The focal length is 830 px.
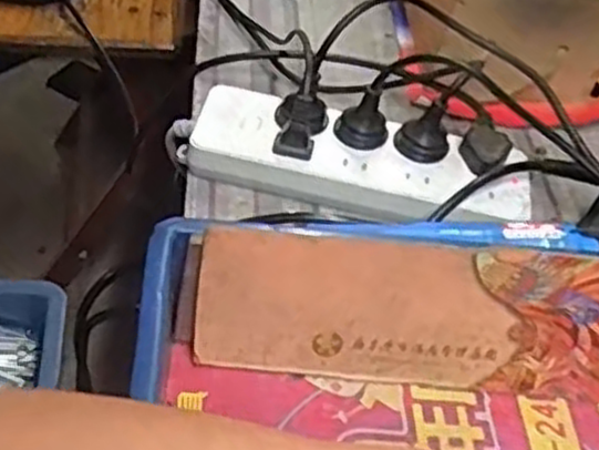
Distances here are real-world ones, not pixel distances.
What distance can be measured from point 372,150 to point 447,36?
0.129 m

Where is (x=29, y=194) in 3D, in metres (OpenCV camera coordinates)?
(-0.460, -0.051, 1.360)

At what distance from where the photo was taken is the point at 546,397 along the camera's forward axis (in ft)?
1.574

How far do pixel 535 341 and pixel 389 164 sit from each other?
15.4 cm

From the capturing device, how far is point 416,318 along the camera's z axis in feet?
1.496

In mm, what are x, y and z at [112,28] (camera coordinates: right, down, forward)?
(-192, -201, 825)

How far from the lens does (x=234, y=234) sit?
42.9 cm

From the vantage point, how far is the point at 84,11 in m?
0.830

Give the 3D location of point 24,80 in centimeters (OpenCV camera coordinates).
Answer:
(-52.1, -27.4, 151.4)

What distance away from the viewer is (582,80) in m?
0.661

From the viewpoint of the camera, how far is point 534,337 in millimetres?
464

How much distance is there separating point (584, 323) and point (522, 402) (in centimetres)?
5.5

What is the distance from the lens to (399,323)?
17.94 inches

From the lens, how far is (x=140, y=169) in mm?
1063

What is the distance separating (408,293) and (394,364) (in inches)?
1.79

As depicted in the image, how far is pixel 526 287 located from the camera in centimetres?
45.1
